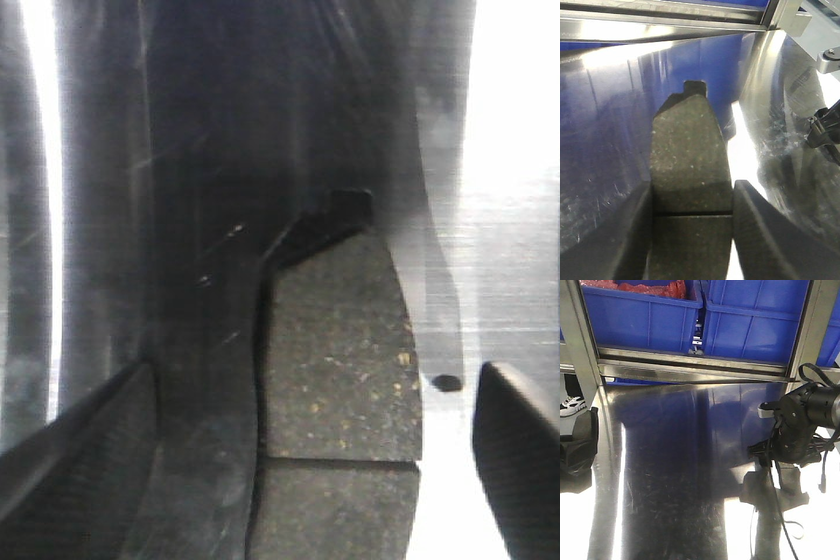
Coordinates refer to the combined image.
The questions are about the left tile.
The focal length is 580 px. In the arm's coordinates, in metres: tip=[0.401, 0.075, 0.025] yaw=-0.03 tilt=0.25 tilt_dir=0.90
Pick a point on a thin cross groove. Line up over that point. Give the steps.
Thin cross groove: at (341, 463)
Spot straight below the gripper: (309, 391)
Gap right in the picture ≈ 0.008 m
Gap up in the picture ≈ -0.017 m
Picture right, in the arm's axes = (cos(yaw), sin(yaw)) = (cos(-0.03), sin(-0.03)) = (1.000, -0.030)
Picture up, in the arm's axes = (-sin(yaw), cos(yaw)) = (0.030, 1.000)
Move = gap right × picture right + gap up × picture up = 0.008 × (1.000, -0.030) + (-0.017) × (0.030, 1.000) = (0.007, -0.017) m
Goal = tip + move = (0.401, 0.075) + (0.007, -0.017) = (0.408, 0.058) m
Distance to move = √(0.007² + (-0.017)²) = 0.018 m
Lined up already (within 0.02 m)? 0.018 < 0.02, so yes
